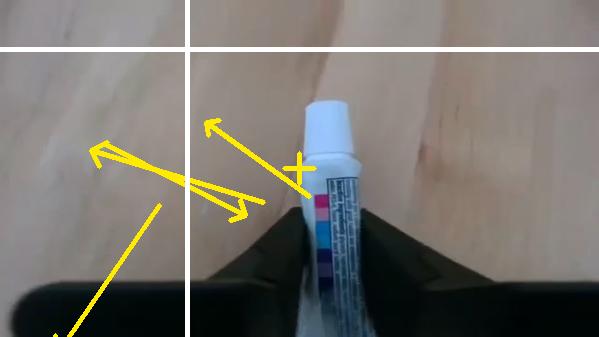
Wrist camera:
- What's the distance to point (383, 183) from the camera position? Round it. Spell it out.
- eleven centimetres
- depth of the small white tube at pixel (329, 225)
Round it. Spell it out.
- eight centimetres
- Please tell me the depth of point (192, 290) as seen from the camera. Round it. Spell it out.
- three centimetres
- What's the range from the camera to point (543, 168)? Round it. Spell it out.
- twelve centimetres
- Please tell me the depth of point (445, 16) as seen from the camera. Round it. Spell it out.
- thirteen centimetres
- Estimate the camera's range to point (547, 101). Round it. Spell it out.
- thirteen centimetres
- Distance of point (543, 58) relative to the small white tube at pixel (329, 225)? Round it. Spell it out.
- twelve centimetres
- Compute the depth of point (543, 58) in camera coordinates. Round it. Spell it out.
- thirteen centimetres
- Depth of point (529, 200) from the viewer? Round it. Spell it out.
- twelve centimetres
